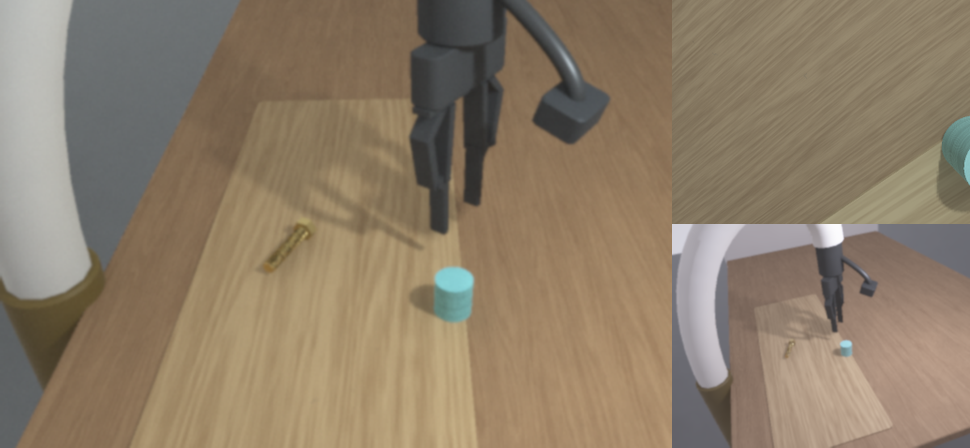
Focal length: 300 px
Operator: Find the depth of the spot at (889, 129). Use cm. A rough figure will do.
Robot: 16
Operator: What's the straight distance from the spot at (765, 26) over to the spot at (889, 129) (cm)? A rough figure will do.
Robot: 8
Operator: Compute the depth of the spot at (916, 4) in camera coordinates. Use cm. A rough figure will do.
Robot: 15
